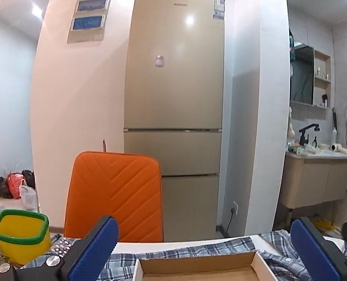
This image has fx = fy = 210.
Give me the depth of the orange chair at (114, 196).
25.6 in.
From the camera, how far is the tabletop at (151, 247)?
17.4 in.
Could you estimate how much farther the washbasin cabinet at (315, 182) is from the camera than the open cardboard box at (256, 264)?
36.6 in.
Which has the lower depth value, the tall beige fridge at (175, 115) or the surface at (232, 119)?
The tall beige fridge at (175, 115).
